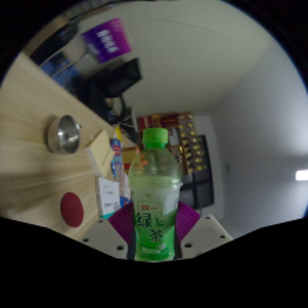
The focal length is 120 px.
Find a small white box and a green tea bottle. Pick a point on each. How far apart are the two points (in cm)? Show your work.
Small white box: pixel (109, 190), depth ≈ 44.8 cm
Green tea bottle: pixel (154, 193), depth ≈ 9.7 cm
Offset in the image plane ≈ 21.8 cm
Depth offset = 44.8 − 9.7 = 35.1 cm
Distance = √(offset in the image plane² + depth offset²) = √(21.8² + 35.1²) = 41.3 cm
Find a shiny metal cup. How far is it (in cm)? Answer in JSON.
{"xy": [63, 132], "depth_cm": 20.1}
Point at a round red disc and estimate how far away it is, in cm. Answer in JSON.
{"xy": [72, 209], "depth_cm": 21.4}
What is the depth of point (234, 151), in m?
2.582
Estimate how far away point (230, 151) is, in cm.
276.7
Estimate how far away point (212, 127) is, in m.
3.458
